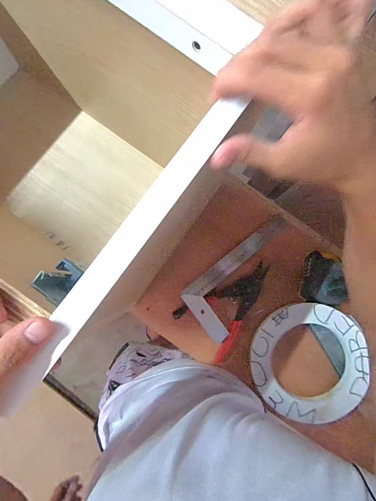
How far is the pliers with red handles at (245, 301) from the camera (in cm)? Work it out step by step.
Endpoints: (265, 266), (215, 363)
Real span ≈ 23.5 cm
Span in pixels = √((265 - 215)² + (363 - 266)²) = 109 px
Focal length ≈ 270 px
Distance from the camera = focal length · real span / span in pixels = 270 · 23.5 / 109 = 58.2 cm
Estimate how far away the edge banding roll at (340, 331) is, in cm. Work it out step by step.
Endpoints: (311, 303), (311, 425)
Real span ≈ 25.8 cm
Span in pixels = 425 - 303 = 122 px
Distance from the camera = focal length · real span / span in pixels = 270 · 25.8 / 122 = 57.1 cm
